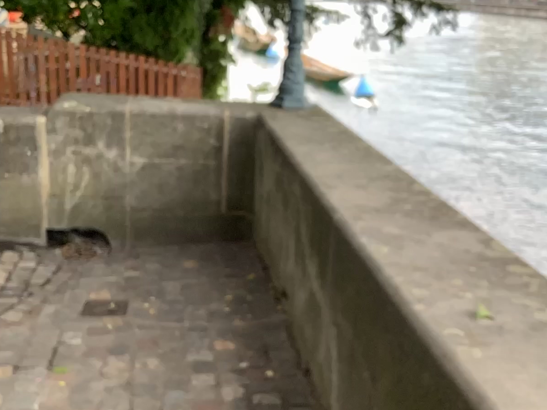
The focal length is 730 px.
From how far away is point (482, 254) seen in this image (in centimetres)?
207

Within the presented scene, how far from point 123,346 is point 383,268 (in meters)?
1.45

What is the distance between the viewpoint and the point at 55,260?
4.00 meters

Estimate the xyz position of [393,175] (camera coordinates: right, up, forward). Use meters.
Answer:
(0.48, 0.12, 2.99)

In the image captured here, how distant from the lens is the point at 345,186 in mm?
2689

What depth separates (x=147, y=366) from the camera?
111 inches

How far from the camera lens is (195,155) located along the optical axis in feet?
14.0

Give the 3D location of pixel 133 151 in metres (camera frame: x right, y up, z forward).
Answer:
(-0.80, 0.31, 4.21)

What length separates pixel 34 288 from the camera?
3.58 m

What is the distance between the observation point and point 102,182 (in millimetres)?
4221

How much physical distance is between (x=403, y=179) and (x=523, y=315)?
1304mm

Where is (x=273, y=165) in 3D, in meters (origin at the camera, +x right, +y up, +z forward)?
(0.00, 0.19, 3.58)

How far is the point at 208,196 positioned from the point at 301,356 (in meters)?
1.63

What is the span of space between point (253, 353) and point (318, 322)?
479 mm

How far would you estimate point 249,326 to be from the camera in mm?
3258

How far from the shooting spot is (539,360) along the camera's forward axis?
148cm

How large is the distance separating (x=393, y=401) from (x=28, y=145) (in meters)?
2.97
